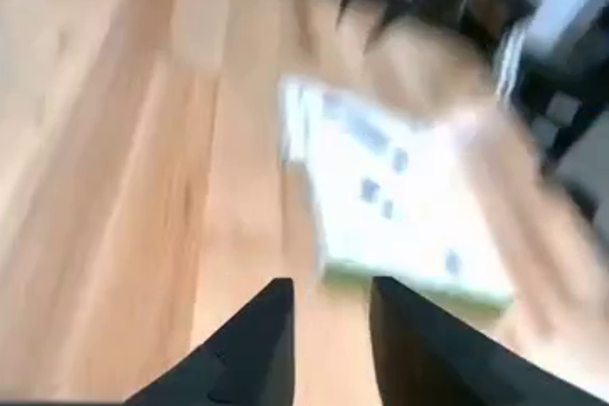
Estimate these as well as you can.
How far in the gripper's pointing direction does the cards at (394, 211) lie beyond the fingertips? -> about 221 mm
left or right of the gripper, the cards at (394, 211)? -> right
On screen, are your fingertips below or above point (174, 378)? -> above
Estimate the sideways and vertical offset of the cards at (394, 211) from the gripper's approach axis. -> right 55 mm and down 62 mm
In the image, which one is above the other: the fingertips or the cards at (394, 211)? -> the cards at (394, 211)
